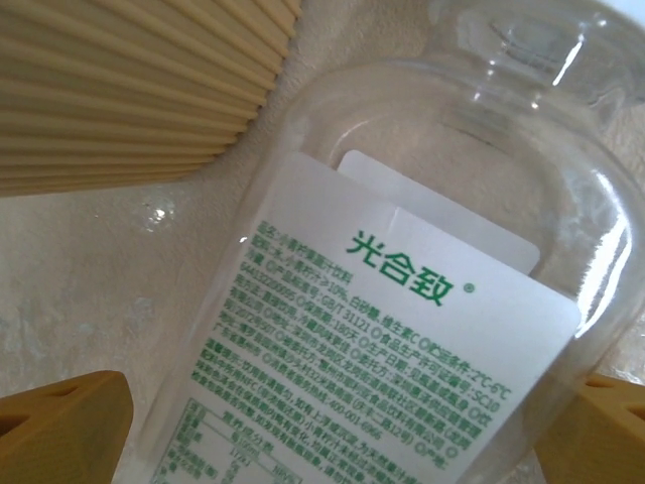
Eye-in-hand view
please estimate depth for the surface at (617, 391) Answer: around 7.2 centimeters
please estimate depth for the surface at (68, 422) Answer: around 7.4 centimeters
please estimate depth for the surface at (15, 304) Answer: around 15.5 centimeters
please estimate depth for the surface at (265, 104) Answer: around 10.9 centimeters
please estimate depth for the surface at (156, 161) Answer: around 9.3 centimeters
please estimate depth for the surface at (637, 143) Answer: around 8.4 centimeters
